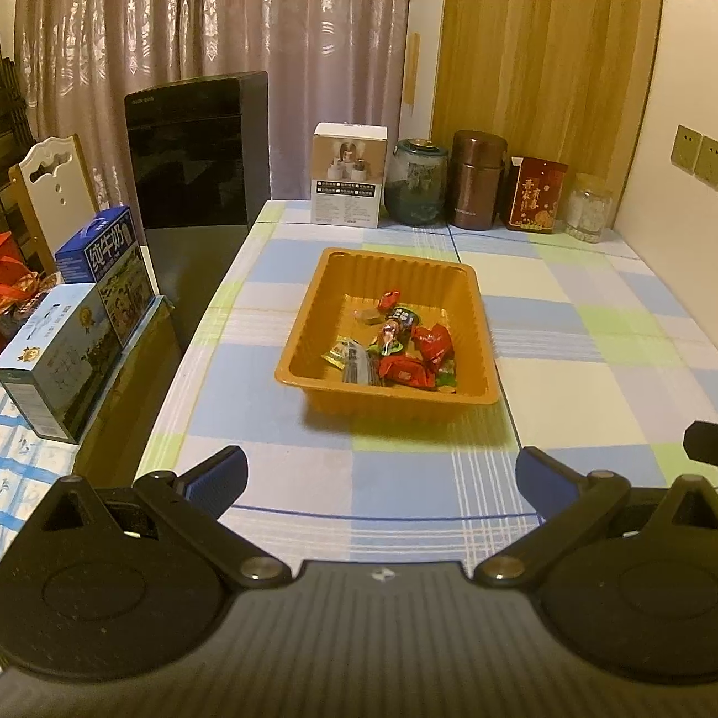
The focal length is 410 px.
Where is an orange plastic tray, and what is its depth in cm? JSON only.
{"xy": [348, 280], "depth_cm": 57.7}
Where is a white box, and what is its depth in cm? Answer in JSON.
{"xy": [348, 156], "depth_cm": 67.7}
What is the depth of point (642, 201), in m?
0.78
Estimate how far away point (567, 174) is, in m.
0.82
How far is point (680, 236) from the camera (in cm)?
66.1
